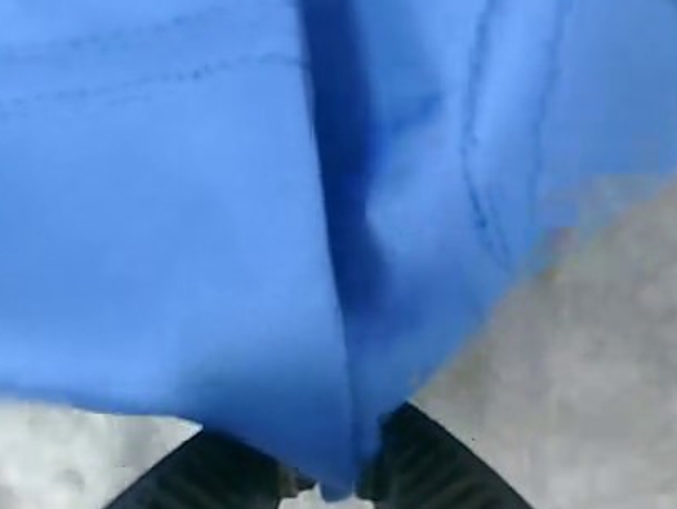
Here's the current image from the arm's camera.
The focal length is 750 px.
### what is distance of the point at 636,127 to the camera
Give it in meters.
0.104 m or so.

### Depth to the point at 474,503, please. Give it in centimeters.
9.9 cm.

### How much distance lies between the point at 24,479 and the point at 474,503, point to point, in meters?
About 0.076 m, straight-line.

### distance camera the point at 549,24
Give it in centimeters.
Its depth is about 9.9 cm.

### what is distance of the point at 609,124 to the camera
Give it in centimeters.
Roughly 10.3 cm from the viewpoint.

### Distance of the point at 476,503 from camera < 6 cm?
no

